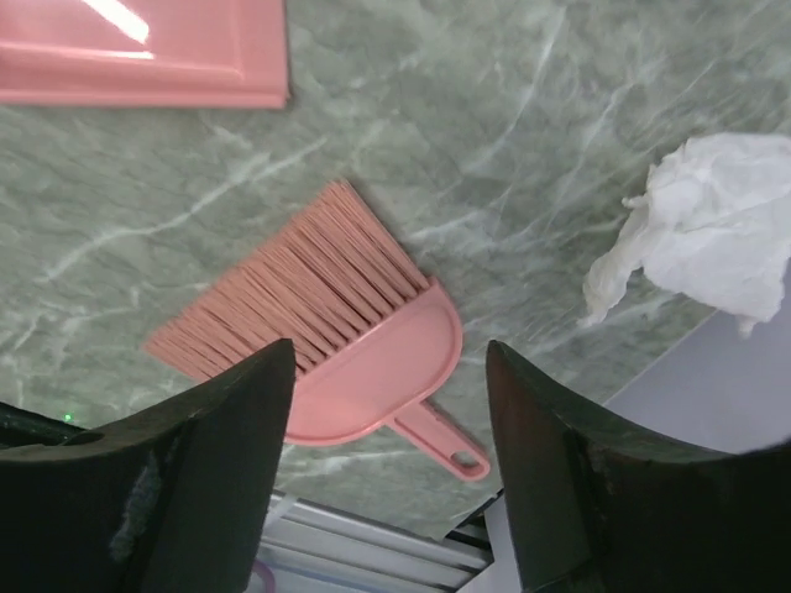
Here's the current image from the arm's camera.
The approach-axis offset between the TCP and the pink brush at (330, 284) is 0.057 m.
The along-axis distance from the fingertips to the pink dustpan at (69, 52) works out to 0.076 m.
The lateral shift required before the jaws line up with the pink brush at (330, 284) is 0.027 m left.
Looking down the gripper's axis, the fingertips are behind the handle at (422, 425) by 0.033 m.
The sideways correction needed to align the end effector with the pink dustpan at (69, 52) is 0.103 m left.
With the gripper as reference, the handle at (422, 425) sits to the right.
